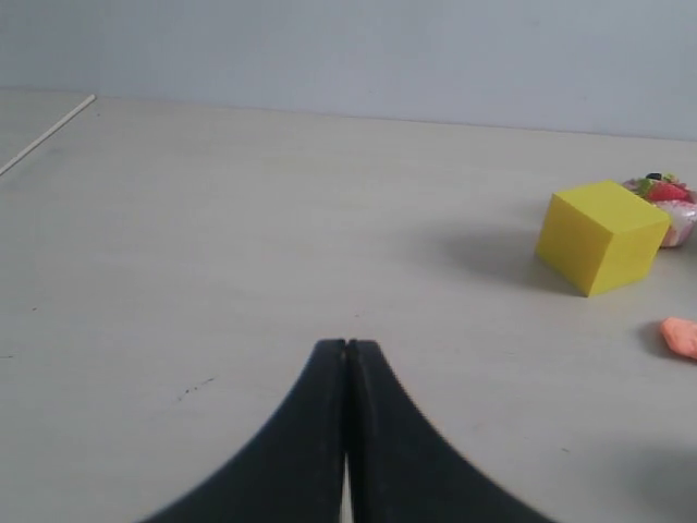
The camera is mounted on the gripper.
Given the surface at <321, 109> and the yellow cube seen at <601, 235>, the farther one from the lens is the surface at <321, 109>.
